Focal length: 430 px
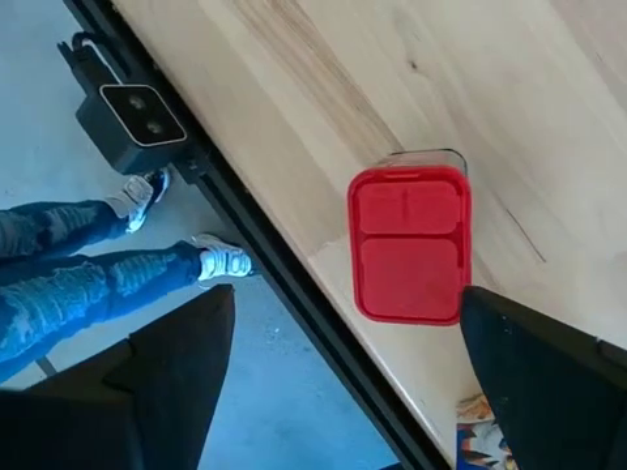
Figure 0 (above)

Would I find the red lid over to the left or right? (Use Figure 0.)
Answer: right
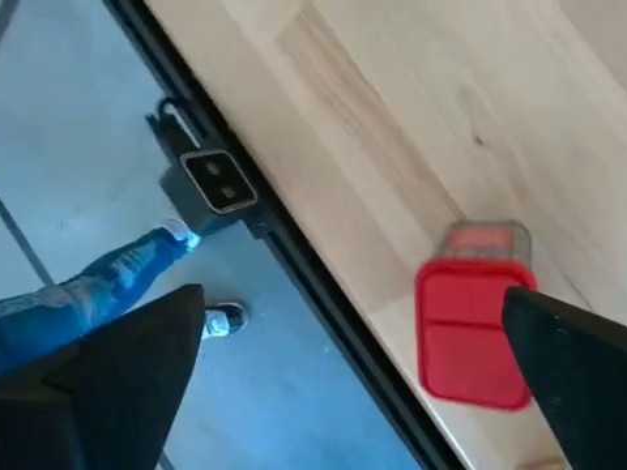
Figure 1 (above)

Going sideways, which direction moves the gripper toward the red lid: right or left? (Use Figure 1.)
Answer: right
